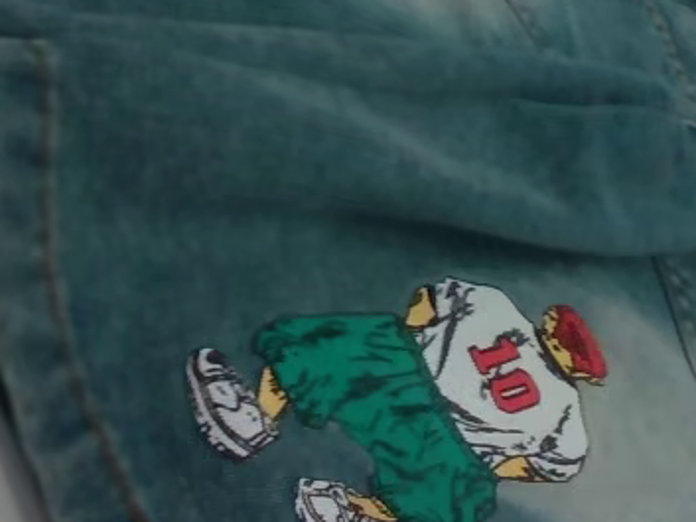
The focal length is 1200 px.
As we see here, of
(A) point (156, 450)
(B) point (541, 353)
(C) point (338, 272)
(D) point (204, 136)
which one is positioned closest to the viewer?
(A) point (156, 450)

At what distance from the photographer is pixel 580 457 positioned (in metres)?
0.318

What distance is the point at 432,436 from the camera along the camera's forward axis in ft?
0.920

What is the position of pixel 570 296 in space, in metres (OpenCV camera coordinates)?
(0.066, 0.010, 0.361)

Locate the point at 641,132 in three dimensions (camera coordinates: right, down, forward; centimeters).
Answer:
(9.0, -3.9, 37.4)

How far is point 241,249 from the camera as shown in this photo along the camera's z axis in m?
0.262

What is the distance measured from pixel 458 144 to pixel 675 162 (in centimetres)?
10.0

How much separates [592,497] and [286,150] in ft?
0.406

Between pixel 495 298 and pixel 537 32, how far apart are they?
0.147m

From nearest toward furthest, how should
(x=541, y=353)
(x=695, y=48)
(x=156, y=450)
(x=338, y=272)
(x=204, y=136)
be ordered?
(x=156, y=450), (x=204, y=136), (x=338, y=272), (x=541, y=353), (x=695, y=48)

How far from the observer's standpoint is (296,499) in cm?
23.8

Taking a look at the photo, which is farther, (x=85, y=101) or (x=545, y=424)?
(x=545, y=424)

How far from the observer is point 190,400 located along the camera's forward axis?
0.231 metres

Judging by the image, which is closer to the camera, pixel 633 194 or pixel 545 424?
pixel 545 424

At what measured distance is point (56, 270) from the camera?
0.714 feet

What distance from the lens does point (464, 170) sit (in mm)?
312

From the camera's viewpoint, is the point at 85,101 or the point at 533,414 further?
the point at 533,414

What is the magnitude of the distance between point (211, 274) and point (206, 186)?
1.9cm

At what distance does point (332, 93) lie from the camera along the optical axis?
0.284 m

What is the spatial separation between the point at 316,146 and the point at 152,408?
0.249 feet

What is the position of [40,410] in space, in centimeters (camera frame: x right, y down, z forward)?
(-5.3, 2.6, 20.5)

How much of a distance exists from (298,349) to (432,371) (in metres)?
0.046

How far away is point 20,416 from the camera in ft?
0.664
